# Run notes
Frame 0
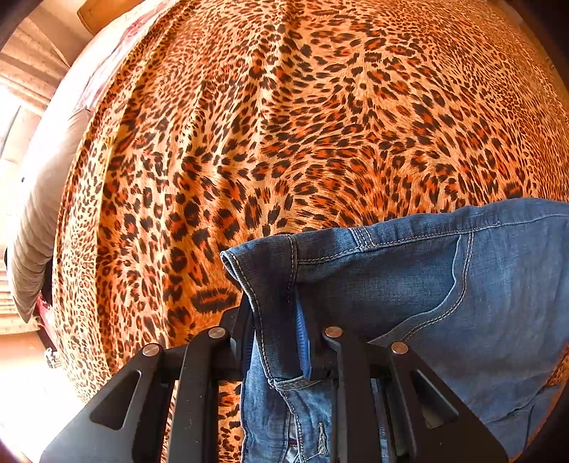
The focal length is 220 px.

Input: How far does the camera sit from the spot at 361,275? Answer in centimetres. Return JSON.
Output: {"answer_cm": 13}
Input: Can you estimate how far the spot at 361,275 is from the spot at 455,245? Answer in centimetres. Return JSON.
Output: {"answer_cm": 8}
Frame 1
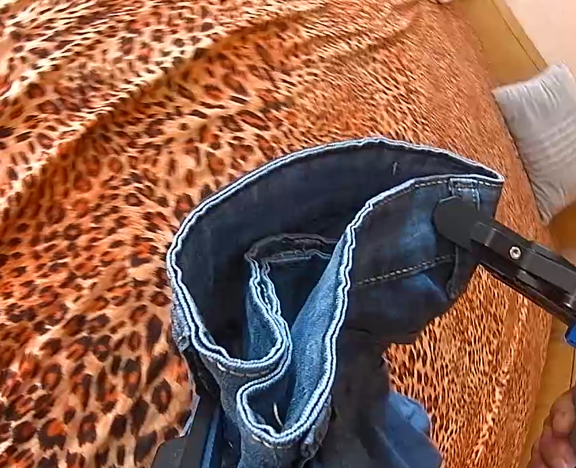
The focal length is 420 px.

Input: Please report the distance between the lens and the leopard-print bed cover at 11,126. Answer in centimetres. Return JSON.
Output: {"answer_cm": 19}
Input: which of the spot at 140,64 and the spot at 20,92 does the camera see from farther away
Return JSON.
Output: {"answer": "spot at 140,64"}
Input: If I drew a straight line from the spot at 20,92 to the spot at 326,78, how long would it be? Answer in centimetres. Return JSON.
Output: {"answer_cm": 30}
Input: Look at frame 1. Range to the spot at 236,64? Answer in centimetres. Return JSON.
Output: {"answer_cm": 33}
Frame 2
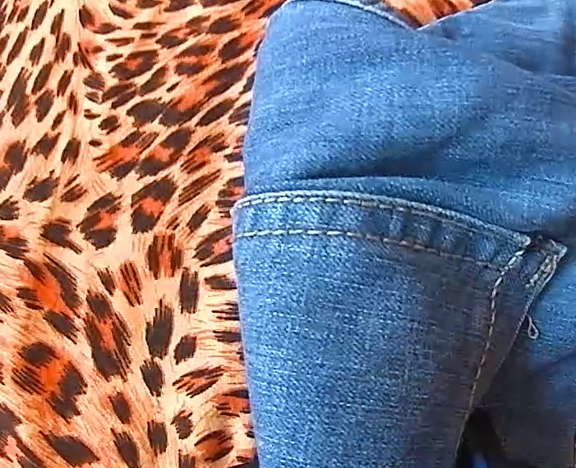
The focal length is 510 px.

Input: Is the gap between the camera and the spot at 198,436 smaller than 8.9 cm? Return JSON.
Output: {"answer": false}
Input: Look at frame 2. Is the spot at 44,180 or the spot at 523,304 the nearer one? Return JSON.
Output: {"answer": "spot at 523,304"}
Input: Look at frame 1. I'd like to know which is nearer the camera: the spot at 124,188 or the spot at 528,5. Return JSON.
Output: {"answer": "spot at 124,188"}
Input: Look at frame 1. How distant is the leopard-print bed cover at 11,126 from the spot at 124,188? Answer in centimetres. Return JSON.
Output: {"answer_cm": 8}
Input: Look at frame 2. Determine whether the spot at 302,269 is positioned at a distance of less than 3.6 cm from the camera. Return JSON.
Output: {"answer": false}
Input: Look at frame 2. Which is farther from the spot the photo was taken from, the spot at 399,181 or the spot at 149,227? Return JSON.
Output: {"answer": "spot at 149,227"}
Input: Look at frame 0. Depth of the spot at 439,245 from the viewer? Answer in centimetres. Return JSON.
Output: {"answer_cm": 12}
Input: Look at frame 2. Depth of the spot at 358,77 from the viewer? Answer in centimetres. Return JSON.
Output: {"answer_cm": 9}
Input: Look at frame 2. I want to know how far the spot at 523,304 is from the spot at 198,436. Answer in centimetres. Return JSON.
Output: {"answer_cm": 10}
